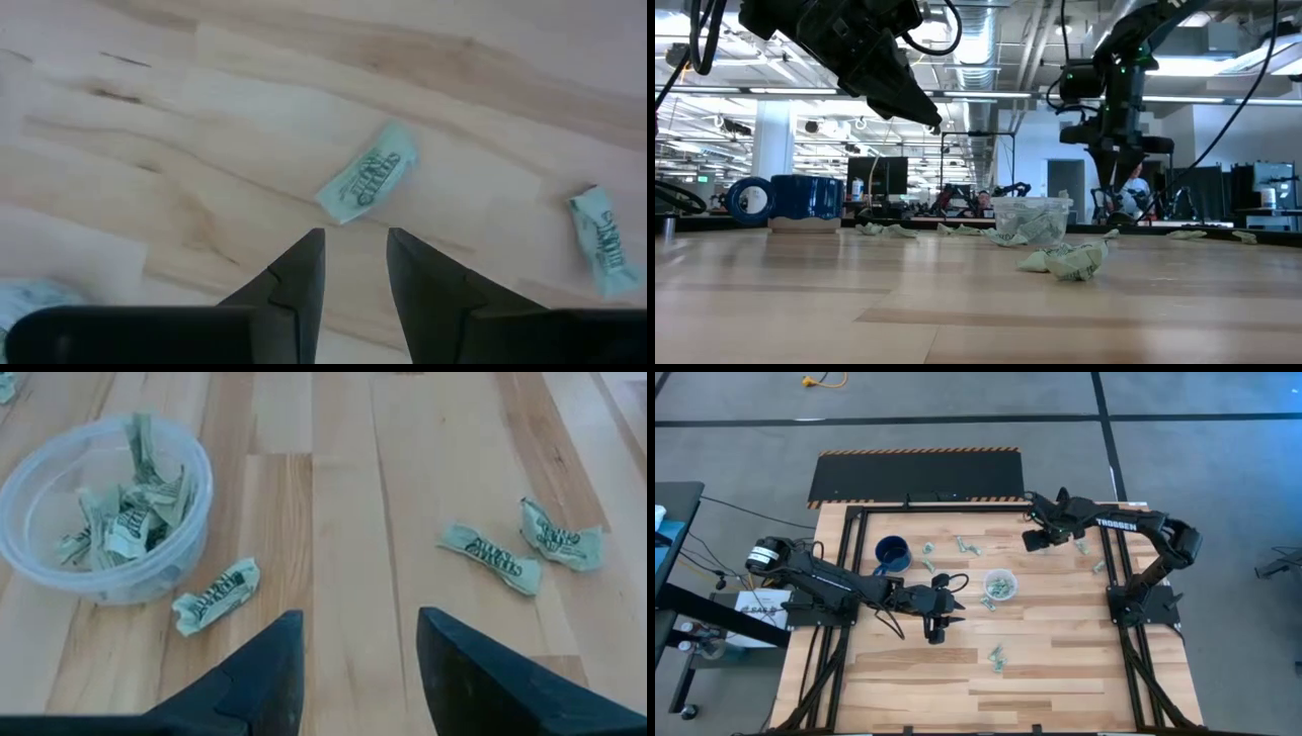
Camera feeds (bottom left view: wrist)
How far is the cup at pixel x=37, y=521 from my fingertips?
From the fingertips, the distance to the cup at pixel x=37, y=521 comes to 8.3 inches.

